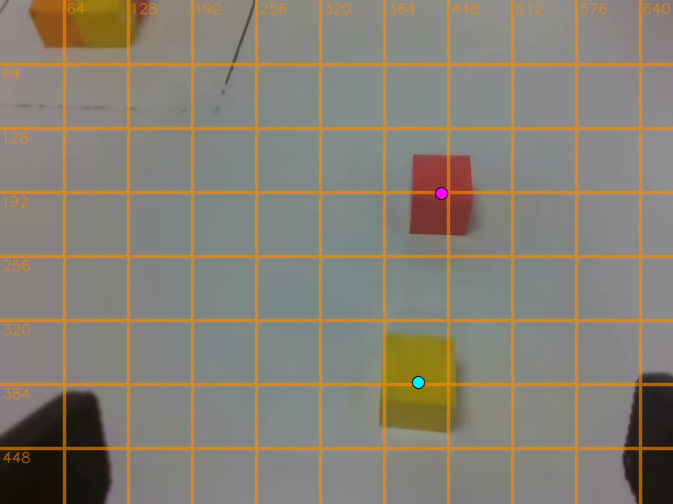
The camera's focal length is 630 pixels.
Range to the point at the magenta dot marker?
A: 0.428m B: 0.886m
A: 0.428m
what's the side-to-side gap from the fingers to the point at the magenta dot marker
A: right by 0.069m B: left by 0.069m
A: right by 0.069m
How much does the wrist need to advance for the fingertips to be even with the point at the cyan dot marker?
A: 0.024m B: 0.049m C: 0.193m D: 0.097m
C: 0.193m
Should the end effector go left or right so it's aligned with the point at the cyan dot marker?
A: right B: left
A: right
